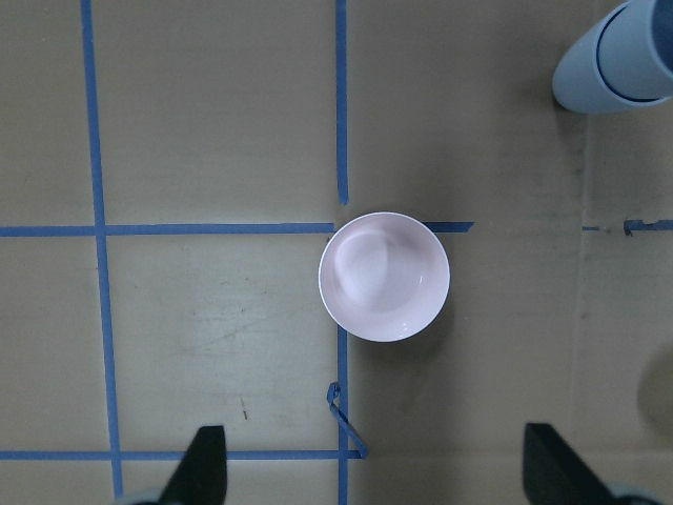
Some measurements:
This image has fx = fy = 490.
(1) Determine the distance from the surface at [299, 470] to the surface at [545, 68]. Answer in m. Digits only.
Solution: 0.47
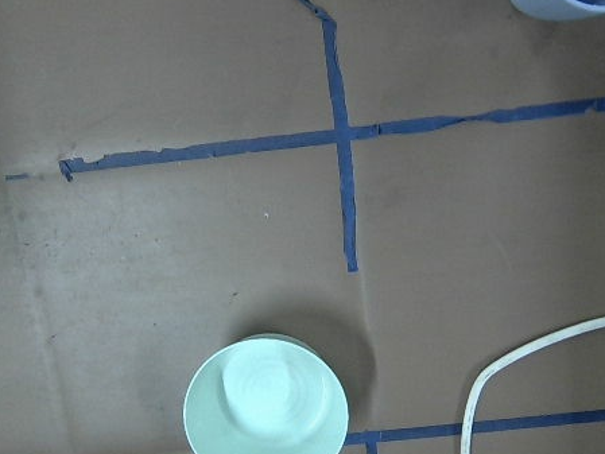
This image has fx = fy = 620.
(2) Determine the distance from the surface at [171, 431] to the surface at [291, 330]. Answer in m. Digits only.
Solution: 0.13
